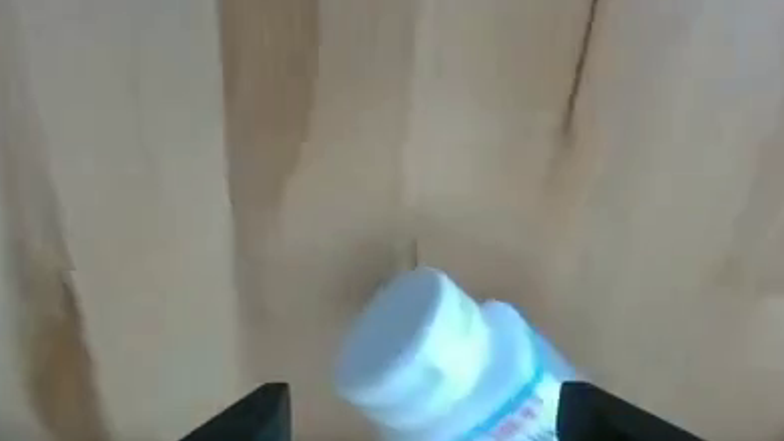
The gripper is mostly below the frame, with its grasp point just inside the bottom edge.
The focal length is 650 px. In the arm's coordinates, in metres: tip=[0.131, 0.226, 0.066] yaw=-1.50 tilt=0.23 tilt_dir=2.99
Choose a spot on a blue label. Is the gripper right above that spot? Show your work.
Blue label: at (470, 437)
Going straight down, the gripper lands at: (437, 221)
Offset right in the picture ≈ 0.008 m
Offset up in the picture ≈ -0.036 m
Picture right, in the arm's axes = (cos(yaw), sin(yaw)) = (cos(-1.50), sin(-1.50)) = (0.071, -0.997)
Picture up, in the arm's axes = (-sin(yaw), cos(yaw)) = (0.997, 0.071)
Move = offset right · picture right + offset up · picture up = 0.008 · (0.071, -0.997) + (-0.036) · (0.997, 0.071) = (-0.035, -0.011) m
Goal = tip + move = (0.131, 0.226) + (-0.035, -0.011) = (0.096, 0.215) m
Length of the move = √((-0.035)² + (-0.011)²) = 0.037 m
Lined up (within 0.02 m)? 0.037 ≥ 0.02, so no
